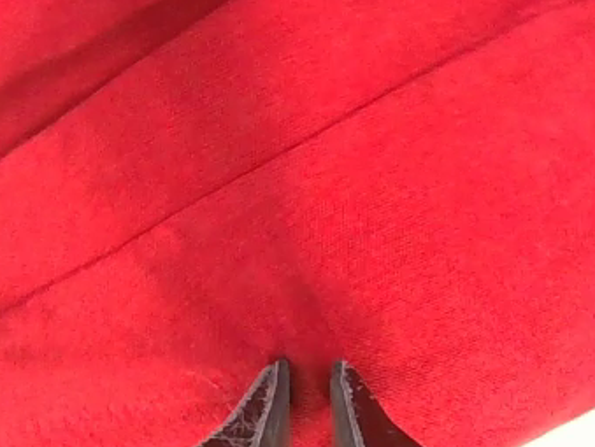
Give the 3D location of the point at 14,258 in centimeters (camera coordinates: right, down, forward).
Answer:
(-5.9, 0.7, 14.4)

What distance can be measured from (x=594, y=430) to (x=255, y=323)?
0.291ft

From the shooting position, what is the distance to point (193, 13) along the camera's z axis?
14.0 cm

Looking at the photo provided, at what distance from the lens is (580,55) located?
0.14 m

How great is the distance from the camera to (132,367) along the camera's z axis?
14.8cm

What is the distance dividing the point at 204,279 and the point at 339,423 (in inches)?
1.91

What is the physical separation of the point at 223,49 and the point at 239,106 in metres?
0.01

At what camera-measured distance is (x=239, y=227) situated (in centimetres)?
14.7

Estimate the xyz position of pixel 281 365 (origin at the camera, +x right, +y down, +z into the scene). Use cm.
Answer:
(-0.3, 2.9, 14.0)

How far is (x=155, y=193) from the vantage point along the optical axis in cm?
14.6

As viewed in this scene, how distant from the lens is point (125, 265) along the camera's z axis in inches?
5.80

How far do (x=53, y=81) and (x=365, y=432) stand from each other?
91 millimetres

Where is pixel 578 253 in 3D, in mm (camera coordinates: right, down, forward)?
(60, 6, 145)

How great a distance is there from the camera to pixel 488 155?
14.5cm

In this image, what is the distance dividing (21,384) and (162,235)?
0.04 metres

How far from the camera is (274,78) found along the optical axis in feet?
0.46

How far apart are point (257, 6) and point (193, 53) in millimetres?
15

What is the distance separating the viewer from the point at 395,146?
14.5cm
